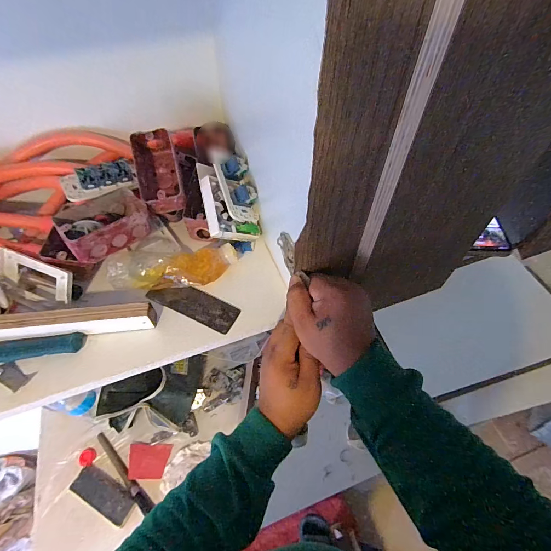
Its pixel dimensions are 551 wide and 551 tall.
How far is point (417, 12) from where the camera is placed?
0.574ft

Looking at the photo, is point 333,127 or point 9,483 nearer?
point 333,127

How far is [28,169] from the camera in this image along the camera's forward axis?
18.90 inches

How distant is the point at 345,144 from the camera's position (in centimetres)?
23.1

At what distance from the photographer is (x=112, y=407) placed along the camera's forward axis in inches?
31.60

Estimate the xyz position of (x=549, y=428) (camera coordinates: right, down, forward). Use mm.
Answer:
(1403, 785, 1609)

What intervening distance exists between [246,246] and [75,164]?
30.5 centimetres

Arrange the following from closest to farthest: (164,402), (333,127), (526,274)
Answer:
(333,127) → (164,402) → (526,274)

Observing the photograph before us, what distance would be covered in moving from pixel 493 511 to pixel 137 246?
52.7 centimetres

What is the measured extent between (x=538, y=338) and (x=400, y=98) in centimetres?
132.6

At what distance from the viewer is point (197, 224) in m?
0.471

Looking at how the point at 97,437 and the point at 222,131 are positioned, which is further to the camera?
the point at 97,437

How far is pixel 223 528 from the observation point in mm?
301

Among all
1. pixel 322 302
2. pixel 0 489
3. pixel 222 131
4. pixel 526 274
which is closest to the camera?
pixel 322 302

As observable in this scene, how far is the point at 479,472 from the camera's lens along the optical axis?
0.950 ft

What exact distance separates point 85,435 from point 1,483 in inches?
35.10

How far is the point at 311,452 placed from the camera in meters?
0.863

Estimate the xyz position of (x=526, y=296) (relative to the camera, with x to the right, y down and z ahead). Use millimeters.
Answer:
(943, 79, 1178)

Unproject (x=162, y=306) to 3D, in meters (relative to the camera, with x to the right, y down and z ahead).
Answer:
(-0.156, 0.043, 0.433)

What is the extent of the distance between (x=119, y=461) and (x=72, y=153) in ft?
2.648

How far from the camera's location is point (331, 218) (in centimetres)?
29.2

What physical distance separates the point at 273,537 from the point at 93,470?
0.898m

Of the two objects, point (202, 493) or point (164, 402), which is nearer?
point (202, 493)
